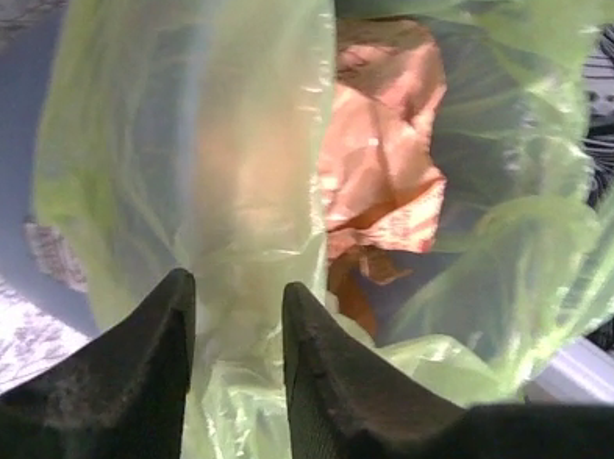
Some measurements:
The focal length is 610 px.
> Who's closer to the camera, the surface at (377,339) or the bag at (213,74)?
the bag at (213,74)
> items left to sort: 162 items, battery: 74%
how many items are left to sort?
162 items
> Looking at this photo, what's the depth of the surface at (500,309)?
roughly 29 cm
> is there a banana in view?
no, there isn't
> Are the camera and the surface at (47,336) less than 100 cm apart?
yes
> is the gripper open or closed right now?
it's open, with a gap between the two dark fingers.
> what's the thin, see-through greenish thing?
a plastic bag
